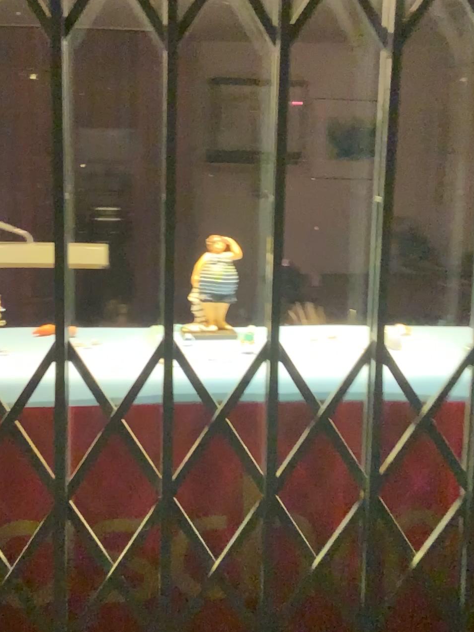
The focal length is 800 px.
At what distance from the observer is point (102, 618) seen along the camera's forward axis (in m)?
1.27

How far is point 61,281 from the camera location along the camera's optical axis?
40.0 inches

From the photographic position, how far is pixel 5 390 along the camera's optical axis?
3.76ft

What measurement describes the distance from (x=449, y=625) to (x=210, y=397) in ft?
1.76

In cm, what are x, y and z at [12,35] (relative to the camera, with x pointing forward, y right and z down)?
(386, -112, -141)

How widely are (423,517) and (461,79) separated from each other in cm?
382

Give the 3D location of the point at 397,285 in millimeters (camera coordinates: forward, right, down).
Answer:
(4346, 869, -168)

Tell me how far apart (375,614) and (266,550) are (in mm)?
201

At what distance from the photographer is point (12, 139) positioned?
405 cm

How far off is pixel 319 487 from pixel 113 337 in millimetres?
401

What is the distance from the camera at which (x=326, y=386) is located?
3.88 feet

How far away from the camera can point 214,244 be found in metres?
1.50

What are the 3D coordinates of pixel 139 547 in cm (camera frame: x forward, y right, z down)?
(119, -14, 33)

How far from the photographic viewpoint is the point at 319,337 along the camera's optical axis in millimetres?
1339

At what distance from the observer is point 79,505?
1.21 m

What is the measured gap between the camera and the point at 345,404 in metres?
1.27
